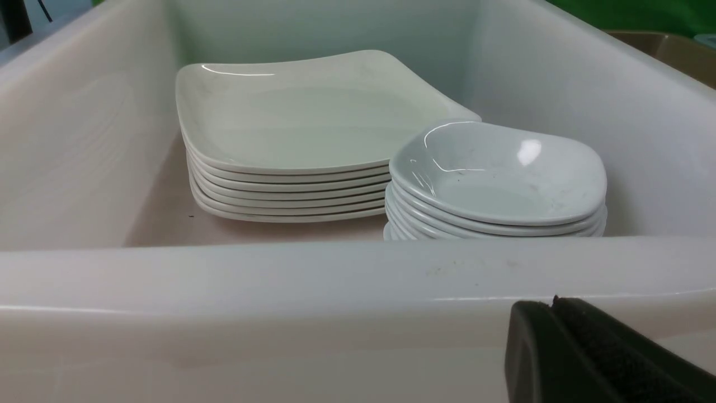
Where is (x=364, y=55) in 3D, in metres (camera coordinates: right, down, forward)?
(0.004, -0.166, 0.549)

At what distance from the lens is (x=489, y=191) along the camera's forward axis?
33.2 centimetres

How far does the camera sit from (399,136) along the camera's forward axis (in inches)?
16.77

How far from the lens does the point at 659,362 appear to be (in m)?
0.088

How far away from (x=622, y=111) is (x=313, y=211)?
8.60 inches

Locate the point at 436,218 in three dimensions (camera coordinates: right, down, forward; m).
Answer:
(0.042, 0.006, 0.277)

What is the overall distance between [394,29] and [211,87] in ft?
0.714

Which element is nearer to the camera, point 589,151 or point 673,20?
point 589,151

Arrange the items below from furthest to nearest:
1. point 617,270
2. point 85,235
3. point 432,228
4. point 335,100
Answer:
point 335,100 → point 85,235 → point 432,228 → point 617,270

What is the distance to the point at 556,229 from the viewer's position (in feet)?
0.850

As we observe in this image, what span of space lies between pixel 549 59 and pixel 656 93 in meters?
0.137

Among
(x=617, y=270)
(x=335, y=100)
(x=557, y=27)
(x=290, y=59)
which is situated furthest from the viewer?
(x=290, y=59)

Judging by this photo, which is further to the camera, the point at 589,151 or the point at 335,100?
the point at 335,100

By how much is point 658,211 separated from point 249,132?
0.300m

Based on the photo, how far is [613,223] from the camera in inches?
13.11

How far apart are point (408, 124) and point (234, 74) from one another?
0.187 metres

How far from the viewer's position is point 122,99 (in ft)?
1.310

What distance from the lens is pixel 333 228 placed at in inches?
15.44

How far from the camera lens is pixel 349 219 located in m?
0.402

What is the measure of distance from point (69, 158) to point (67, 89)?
1.69 inches

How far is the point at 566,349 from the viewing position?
0.312 ft

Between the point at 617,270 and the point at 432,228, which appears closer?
the point at 617,270

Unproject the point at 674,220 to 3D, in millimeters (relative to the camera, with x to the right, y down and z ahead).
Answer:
(175, 7, 282)
